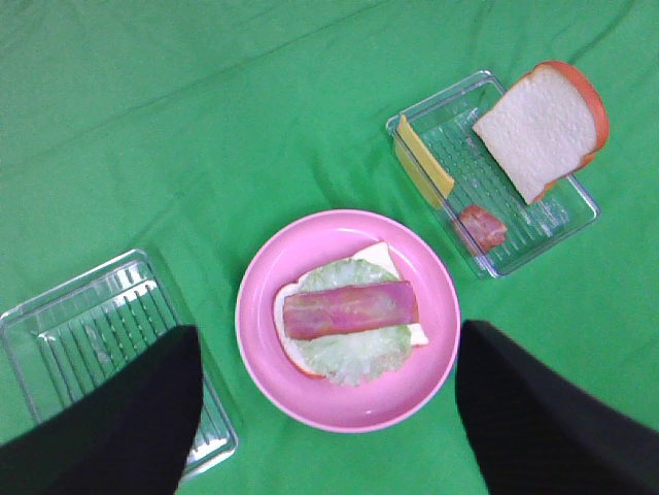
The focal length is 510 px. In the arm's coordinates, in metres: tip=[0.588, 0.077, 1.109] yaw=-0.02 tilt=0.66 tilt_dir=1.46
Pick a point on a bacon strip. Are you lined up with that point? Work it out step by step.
Bacon strip: at (351, 308)
Spot straight below the gripper: (289, 371)
Error right in the picture ≈ 0.056 m
Error up in the picture ≈ 0.056 m
Picture right, in the arm's axes = (cos(yaw), sin(yaw)) = (cos(-0.02), sin(-0.02)) = (1.000, -0.020)
Picture up, in the arm's axes = (-sin(yaw), cos(yaw)) = (0.020, 1.000)
Move = error right · picture right + error up · picture up = 0.056 · (1.000, -0.020) + 0.056 · (0.020, 1.000) = (0.057, 0.055) m
Target = tip + move = (0.588, 0.077) + (0.057, 0.055) = (0.645, 0.132) m
Distance to move = √(0.057² + 0.055²) = 0.079 m
Lined up (within 0.02 m)? 0.079 ≥ 0.02, so no
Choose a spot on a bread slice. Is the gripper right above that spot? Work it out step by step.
Bread slice: at (546, 128)
Spot straight below the gripper: (289, 371)
Error right in the picture ≈ 0.237 m
Error up in the picture ≈ 0.227 m
Picture right, in the arm's axes = (cos(yaw), sin(yaw)) = (cos(-0.02), sin(-0.02)) = (1.000, -0.020)
Picture up, in the arm's axes = (-sin(yaw), cos(yaw)) = (0.020, 1.000)
Move = error right · picture right + error up · picture up = 0.237 · (1.000, -0.020) + 0.227 · (0.020, 1.000) = (0.242, 0.222) m
Target = tip + move = (0.588, 0.077) + (0.242, 0.222) = (0.830, 0.299) m
Distance to move = √(0.242² + 0.222²) = 0.328 m
Lined up (within 0.02 m)? 0.328 ≥ 0.02, so no
